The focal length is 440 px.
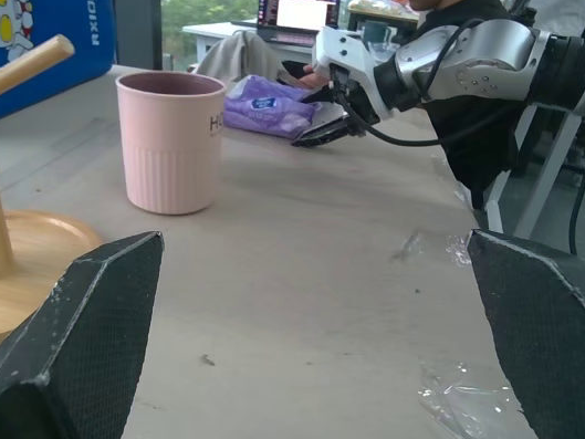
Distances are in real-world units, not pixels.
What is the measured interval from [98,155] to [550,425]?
0.414 metres

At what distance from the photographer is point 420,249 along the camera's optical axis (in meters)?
0.330

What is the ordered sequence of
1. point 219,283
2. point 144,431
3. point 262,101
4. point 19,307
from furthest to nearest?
point 262,101
point 219,283
point 19,307
point 144,431

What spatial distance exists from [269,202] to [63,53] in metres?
0.212

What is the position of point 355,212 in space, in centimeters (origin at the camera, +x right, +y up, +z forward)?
(5.3, 0.6, 37.0)

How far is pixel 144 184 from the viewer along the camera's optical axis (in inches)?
12.33

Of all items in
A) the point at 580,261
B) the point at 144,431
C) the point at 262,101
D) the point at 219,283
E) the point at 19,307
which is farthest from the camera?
the point at 262,101

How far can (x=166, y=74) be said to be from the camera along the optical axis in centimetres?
33.4

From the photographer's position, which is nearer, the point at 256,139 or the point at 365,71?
the point at 365,71

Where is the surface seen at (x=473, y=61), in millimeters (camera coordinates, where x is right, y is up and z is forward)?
(150, 131, 362)

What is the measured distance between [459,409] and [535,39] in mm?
306

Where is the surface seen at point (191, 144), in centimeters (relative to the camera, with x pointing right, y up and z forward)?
(-7.1, 5.3, 30.4)

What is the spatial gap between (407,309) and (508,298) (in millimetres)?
191

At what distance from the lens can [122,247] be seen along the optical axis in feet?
0.260

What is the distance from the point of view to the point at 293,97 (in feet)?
1.591

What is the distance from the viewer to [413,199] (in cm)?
40.5

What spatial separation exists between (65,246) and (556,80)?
15.34 inches

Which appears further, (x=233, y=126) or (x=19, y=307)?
(x=233, y=126)

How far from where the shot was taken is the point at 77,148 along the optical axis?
0.412 meters

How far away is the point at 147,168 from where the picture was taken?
30.7 cm

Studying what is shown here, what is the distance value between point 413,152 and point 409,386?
348 mm

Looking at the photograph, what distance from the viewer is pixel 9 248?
239 mm

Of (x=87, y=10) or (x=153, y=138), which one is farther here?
(x=87, y=10)
